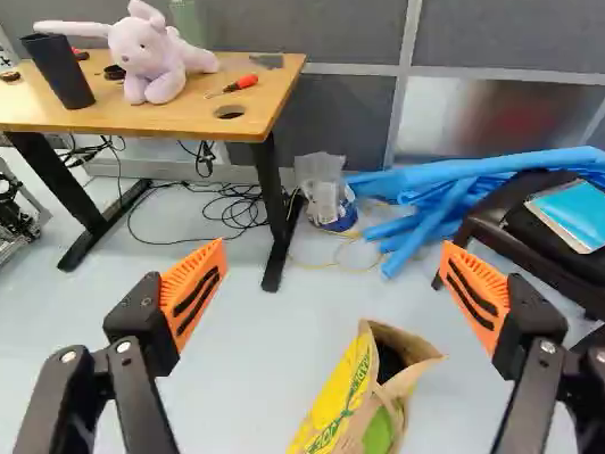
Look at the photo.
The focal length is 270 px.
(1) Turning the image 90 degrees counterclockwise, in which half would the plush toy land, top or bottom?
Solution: bottom
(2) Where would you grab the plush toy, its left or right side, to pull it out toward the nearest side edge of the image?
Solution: left
